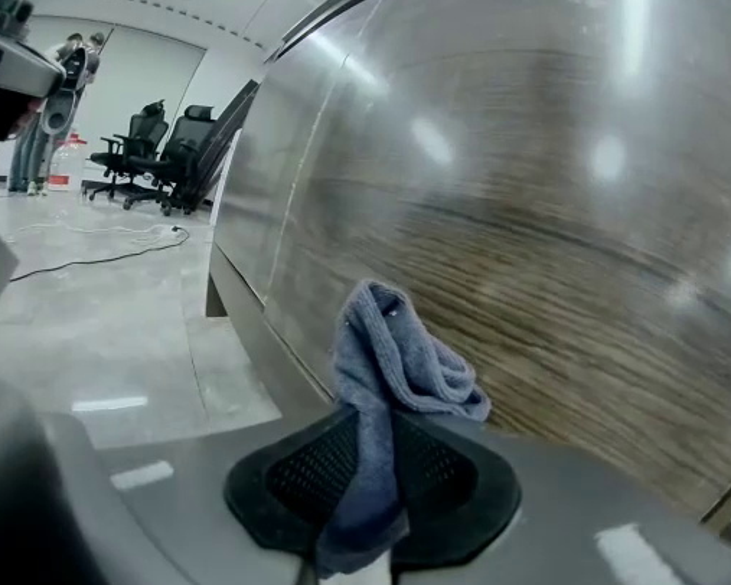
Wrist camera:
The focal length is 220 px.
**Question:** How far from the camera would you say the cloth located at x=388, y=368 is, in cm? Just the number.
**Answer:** 9.4

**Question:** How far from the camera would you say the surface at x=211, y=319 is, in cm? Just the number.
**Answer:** 50.6

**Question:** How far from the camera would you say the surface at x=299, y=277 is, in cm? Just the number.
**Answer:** 17.4

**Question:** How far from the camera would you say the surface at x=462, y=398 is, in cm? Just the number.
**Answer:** 8.9

